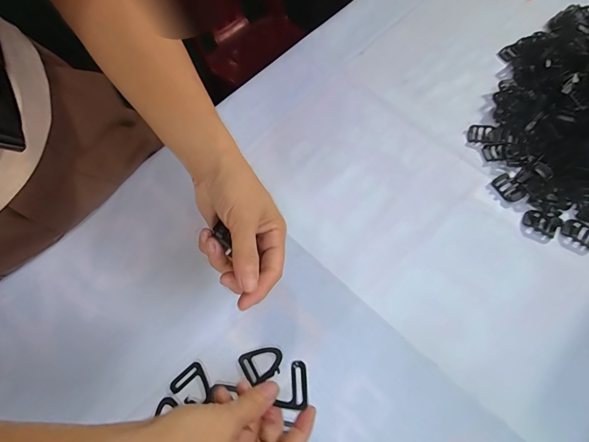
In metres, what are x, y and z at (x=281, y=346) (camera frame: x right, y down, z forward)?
(-0.014, 0.136, 0.365)

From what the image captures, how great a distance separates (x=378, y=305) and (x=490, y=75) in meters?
0.417

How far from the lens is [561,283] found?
39.5cm

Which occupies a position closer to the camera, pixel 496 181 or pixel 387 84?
pixel 496 181

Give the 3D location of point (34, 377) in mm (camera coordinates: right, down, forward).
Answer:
(-271, 162, 351)

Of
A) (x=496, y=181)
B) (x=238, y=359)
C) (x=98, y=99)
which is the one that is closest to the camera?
(x=238, y=359)

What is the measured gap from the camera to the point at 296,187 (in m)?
0.447

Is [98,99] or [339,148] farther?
[339,148]

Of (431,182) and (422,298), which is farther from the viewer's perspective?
(431,182)

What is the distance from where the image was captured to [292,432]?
0.258 m

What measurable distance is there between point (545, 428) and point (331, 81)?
50.9cm

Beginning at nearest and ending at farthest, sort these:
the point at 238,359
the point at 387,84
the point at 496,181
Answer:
the point at 238,359 < the point at 496,181 < the point at 387,84

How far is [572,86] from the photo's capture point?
450mm

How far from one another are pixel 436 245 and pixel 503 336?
0.396 feet

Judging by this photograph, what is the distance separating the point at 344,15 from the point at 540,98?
339 millimetres

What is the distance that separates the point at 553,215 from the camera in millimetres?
422

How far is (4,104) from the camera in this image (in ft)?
0.906

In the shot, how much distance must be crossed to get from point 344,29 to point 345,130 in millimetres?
221

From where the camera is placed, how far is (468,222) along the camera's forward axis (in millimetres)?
428

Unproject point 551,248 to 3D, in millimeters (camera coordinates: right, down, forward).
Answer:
(314, 33, 414)

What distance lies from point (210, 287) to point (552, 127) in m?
0.489

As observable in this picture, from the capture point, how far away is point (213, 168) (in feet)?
0.887

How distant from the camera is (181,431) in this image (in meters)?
0.211
